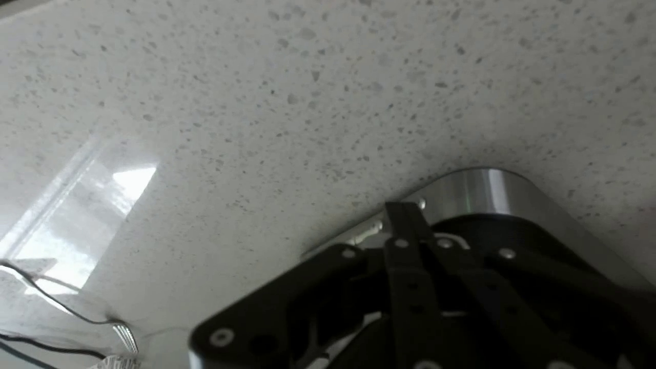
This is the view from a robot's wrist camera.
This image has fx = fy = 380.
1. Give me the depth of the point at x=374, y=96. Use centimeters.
It's roughly 16.7 cm from the lens.
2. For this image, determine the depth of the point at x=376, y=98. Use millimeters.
It's roughly 168 mm from the lens.
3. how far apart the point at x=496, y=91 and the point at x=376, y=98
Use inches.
Roughly 2.0 in.
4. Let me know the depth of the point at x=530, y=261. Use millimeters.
Somewhere near 115 mm.
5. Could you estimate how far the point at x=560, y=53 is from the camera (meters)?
Roughly 0.140 m.
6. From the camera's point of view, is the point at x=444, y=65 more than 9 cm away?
yes
